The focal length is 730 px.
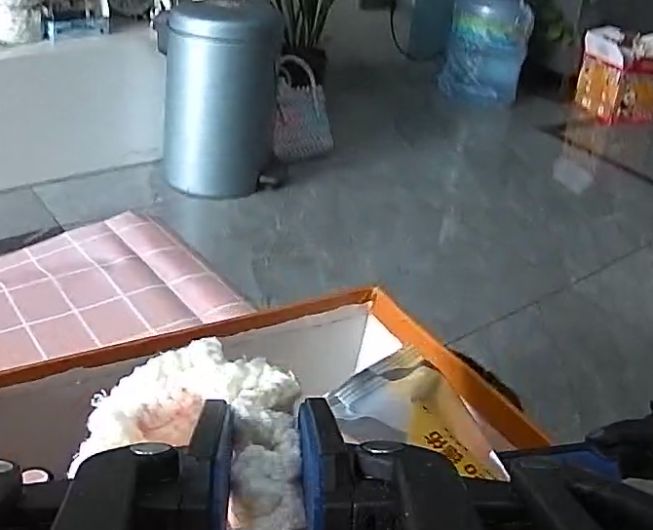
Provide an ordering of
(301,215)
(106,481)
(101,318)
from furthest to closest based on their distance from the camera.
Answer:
(301,215) → (101,318) → (106,481)

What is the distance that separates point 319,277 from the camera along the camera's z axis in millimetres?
1363

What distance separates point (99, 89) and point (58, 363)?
4.489ft

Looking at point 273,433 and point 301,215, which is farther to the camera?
point 301,215

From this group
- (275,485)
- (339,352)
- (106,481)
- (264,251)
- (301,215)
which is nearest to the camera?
(106,481)

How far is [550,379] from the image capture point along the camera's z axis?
3.897 feet

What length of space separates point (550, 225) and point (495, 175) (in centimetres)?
27.5

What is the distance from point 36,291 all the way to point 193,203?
1063mm

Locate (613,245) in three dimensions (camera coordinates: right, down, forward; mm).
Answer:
(689, -45, 1654)

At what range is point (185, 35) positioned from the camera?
1424 millimetres

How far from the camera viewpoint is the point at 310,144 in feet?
5.847

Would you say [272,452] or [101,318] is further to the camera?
[101,318]

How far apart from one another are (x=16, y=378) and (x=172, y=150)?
136.9 cm

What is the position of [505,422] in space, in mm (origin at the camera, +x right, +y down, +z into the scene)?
(74, 65, 292)

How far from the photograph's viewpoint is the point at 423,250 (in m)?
1.505

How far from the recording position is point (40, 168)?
1.507m

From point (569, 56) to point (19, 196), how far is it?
198.9 cm

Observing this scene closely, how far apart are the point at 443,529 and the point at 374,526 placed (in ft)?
0.067

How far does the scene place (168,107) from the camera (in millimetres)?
1559

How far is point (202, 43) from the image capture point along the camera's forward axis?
1.419 metres

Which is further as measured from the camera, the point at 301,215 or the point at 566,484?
the point at 301,215

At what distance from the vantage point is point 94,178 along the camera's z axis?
1.595 meters

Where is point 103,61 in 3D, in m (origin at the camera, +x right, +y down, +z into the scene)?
(-0.480, -0.442, 1.490)
